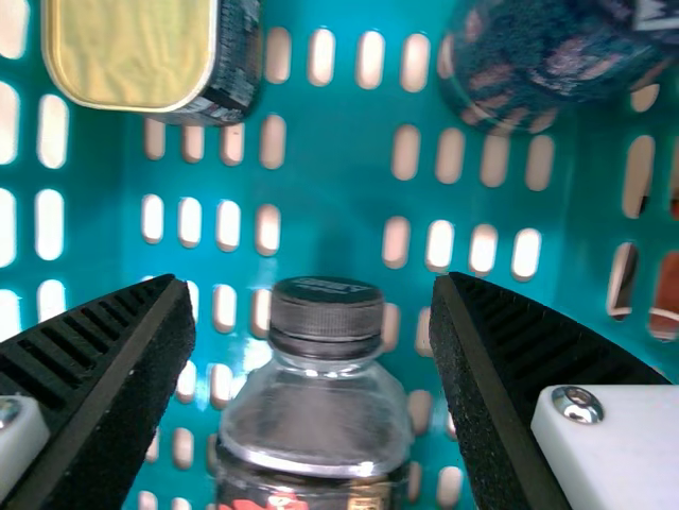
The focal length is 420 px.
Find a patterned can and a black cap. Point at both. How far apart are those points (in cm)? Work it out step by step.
Patterned can: at (175, 61), depth: about 12.3 cm
Black cap: at (326, 318), depth: about 12.2 cm
Offset in the image plane: about 8.9 cm
Depth offset = 12.3 - 12.2 = 0.1 cm
Distance = sqrt(offset in the image plane^2 + depth offset^2) = sqrt(8.9^2 + 0.1^2) = 8.9 cm
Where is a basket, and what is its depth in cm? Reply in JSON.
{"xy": [352, 177], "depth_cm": 17.2}
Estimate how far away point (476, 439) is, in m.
0.08
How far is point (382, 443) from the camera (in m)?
0.12
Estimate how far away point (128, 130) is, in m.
0.18
